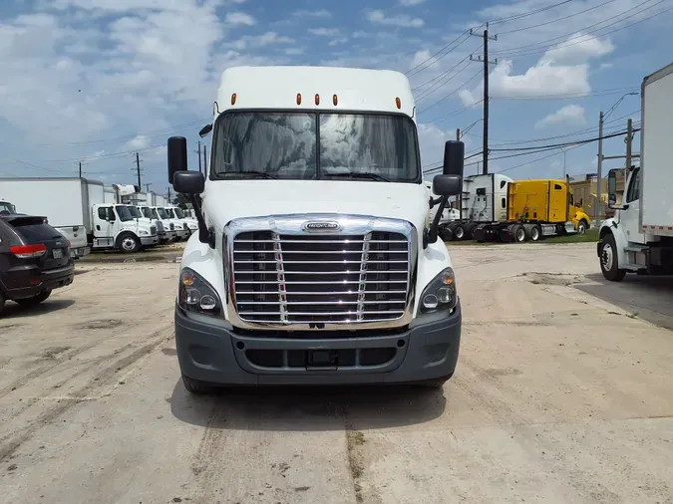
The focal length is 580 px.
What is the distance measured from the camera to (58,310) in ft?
33.6

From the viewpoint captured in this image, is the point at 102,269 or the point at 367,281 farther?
the point at 102,269

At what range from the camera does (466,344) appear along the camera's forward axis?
23.8 feet

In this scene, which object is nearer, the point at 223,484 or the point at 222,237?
the point at 223,484

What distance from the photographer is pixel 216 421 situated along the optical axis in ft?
15.2

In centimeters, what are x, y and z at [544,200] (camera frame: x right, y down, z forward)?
(1114, -274, 3083)

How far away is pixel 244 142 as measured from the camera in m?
5.60

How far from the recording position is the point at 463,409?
191 inches

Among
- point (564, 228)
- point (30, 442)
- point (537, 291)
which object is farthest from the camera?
point (564, 228)

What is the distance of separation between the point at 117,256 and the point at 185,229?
10.4m

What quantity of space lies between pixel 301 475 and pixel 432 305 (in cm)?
162

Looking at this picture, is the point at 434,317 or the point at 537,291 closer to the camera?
the point at 434,317

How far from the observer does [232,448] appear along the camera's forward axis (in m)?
4.11

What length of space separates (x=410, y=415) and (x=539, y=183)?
28.5m

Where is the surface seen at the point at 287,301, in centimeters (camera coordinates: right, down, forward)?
(-36, 37, 430)

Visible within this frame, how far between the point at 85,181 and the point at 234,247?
73.3 feet

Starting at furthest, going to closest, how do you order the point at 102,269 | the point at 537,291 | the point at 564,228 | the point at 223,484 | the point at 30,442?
1. the point at 564,228
2. the point at 102,269
3. the point at 537,291
4. the point at 30,442
5. the point at 223,484

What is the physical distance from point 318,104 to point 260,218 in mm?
1969

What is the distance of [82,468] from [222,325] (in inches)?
51.7

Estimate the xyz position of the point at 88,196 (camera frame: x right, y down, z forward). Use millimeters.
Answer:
(-10540, -2349, 24484)

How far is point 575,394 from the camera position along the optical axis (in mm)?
5234

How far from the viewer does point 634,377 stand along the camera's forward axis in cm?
576

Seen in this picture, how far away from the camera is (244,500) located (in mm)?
3391
